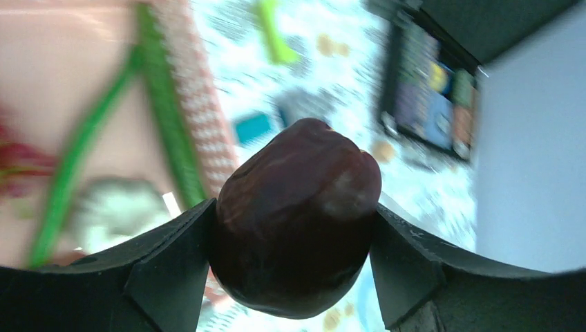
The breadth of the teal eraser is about 2.7 cm.
